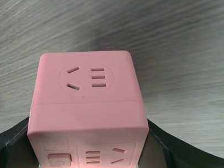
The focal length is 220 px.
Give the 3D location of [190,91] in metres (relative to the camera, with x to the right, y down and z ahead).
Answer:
(0.055, 0.005, 0.158)

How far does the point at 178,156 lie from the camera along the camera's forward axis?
0.074 meters

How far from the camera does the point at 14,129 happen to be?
101mm

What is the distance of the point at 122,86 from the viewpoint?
0.385 ft

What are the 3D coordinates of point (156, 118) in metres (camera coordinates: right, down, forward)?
(0.036, 0.028, 0.181)

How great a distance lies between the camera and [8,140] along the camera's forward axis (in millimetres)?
87

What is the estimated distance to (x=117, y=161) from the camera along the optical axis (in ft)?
0.402

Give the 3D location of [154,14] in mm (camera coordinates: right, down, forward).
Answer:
(27, -44, 143)

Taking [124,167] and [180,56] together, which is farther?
[180,56]

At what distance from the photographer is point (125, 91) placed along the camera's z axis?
115mm

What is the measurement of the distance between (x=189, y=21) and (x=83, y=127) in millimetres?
91

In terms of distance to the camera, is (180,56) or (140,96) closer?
(140,96)

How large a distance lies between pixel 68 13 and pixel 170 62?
85 millimetres

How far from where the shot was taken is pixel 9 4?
18.9 centimetres

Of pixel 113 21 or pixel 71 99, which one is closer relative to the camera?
pixel 71 99

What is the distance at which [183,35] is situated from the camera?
0.142 m

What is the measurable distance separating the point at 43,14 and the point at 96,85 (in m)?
0.097

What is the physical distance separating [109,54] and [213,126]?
3.74 inches

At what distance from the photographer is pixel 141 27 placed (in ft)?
0.494

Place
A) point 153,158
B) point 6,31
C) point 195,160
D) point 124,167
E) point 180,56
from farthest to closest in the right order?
point 6,31 > point 180,56 > point 124,167 > point 153,158 > point 195,160

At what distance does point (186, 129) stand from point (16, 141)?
131 millimetres

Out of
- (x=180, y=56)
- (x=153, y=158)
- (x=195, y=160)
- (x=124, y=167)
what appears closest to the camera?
(x=195, y=160)

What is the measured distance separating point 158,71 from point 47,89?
0.274ft
